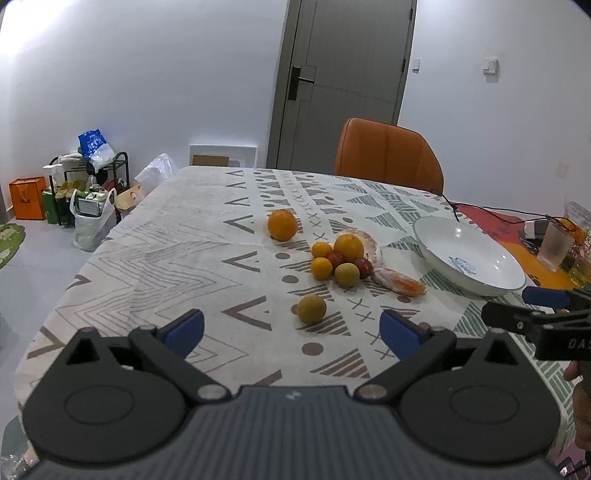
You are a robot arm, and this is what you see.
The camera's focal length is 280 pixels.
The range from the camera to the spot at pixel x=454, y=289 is thirty-two centimetres.
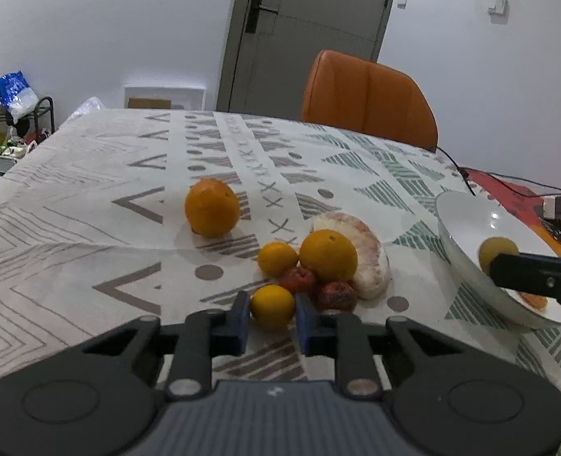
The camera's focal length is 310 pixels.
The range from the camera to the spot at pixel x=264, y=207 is twenty-six centimetres.
